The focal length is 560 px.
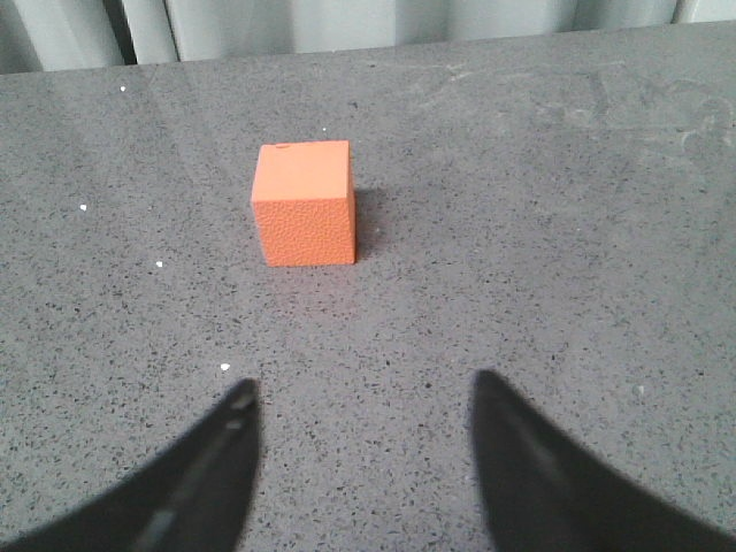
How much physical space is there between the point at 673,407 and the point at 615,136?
0.250 meters

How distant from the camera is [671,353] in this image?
12.64 inches

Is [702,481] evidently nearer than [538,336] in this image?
Yes

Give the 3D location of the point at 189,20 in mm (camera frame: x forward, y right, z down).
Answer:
(572, -175, -243)

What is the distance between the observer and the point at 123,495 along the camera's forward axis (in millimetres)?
74

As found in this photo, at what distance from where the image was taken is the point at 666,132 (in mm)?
467

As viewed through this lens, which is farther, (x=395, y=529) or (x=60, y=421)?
(x=60, y=421)

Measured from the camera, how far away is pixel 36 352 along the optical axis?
0.346 m

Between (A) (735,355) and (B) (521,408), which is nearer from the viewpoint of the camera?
(B) (521,408)

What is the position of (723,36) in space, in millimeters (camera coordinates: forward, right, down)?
(574, 362, -228)

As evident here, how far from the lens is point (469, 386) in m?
0.313

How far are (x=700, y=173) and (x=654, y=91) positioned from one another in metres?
0.119

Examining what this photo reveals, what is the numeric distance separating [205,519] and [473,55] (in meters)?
0.569

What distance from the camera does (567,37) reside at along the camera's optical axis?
59.2 cm

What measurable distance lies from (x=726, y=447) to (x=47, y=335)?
385 mm

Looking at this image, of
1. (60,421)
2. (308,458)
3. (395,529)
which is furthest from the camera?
(60,421)

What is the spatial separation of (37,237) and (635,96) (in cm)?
50.5

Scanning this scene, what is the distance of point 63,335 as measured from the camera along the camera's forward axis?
1.161ft

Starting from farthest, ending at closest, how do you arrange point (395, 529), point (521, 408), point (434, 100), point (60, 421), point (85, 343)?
point (434, 100), point (85, 343), point (60, 421), point (395, 529), point (521, 408)

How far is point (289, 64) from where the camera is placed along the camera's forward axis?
584 millimetres

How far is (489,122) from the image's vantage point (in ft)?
1.615

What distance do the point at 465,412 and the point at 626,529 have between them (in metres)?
0.244

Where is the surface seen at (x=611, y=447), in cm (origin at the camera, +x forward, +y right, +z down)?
(28.5, 12.3, 9.2)
